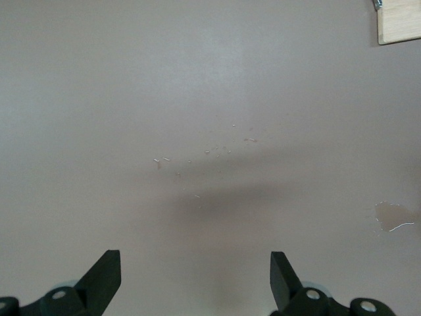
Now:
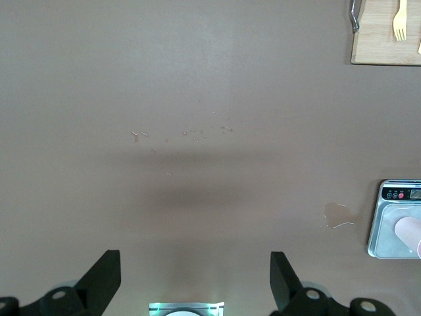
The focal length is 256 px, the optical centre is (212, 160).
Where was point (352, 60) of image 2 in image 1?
[380, 41]
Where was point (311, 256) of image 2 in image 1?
[369, 266]
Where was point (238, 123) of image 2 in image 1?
[262, 132]
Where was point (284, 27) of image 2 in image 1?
[295, 22]
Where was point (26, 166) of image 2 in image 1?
[59, 208]
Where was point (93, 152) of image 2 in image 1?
[119, 185]
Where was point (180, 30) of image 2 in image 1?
[186, 48]
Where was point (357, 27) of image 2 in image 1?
[379, 3]
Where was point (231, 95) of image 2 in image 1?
[249, 104]
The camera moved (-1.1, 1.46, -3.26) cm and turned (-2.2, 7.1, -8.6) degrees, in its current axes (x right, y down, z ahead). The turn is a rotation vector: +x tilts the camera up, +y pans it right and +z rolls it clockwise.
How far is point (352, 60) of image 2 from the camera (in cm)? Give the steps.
In image 1: (380, 41)
Lens distortion: small
With the camera's turn undone = (380, 41) rotated by (2.2, -7.1, 8.6) degrees = (355, 61)
Parallax in x = 355 - 352 = 3 px, too small to triangulate
Estimated depth ≈ 53.2 cm
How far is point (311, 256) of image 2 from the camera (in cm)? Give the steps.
In image 1: (369, 266)
Lens distortion: small
With the camera's turn undone = (369, 266) rotated by (2.2, -7.1, 8.6) degrees = (311, 267)
Parallax in y = 267 - 256 = 11 px
Pixels from centre = 267 - 160 = 107 px
Depth = (focal length * move down - pixels from centre * move ahead) / parallax = (256 * 1.46 - 107 * (-3.26)) / 11 = (373.76 - (-348.82)) / 11 = 722.58 / 11 = 65.7 cm
